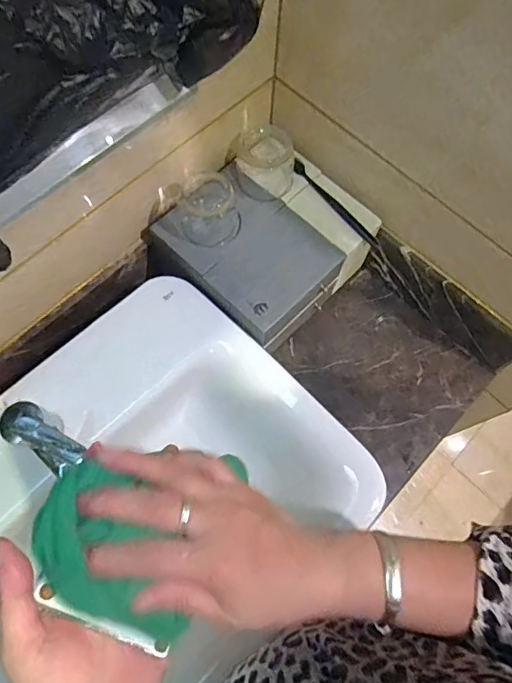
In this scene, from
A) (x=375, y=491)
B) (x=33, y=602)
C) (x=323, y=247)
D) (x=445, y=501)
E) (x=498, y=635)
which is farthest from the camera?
(x=445, y=501)

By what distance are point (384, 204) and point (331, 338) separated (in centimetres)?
21.9

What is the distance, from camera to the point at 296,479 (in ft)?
2.167

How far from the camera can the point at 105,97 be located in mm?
476

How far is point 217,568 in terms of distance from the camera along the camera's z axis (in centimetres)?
29.4

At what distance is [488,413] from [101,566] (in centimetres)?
80.3

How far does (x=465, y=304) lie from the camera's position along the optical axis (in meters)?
0.732

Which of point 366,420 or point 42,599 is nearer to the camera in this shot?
point 42,599

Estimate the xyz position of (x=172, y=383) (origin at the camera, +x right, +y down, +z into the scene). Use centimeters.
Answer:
(-11.3, 5.7, 67.5)

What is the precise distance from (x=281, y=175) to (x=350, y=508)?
474mm

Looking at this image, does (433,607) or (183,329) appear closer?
(433,607)

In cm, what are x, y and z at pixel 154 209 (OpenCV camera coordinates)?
(-14.6, -19.0, 71.2)

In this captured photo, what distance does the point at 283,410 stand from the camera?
2.200 ft

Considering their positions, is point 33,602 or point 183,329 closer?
point 33,602

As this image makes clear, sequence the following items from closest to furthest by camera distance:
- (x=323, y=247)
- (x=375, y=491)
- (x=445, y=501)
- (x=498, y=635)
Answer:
(x=498, y=635) → (x=375, y=491) → (x=323, y=247) → (x=445, y=501)

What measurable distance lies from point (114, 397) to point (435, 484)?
993 mm

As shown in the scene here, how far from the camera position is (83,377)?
0.662 meters

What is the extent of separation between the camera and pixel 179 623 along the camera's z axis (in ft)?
0.990

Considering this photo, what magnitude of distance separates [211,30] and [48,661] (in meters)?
0.487

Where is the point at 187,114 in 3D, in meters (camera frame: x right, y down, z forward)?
(-0.086, -0.284, 0.620)

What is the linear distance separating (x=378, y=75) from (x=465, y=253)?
255 mm

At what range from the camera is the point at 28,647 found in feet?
0.874

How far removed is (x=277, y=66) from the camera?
68.0 centimetres
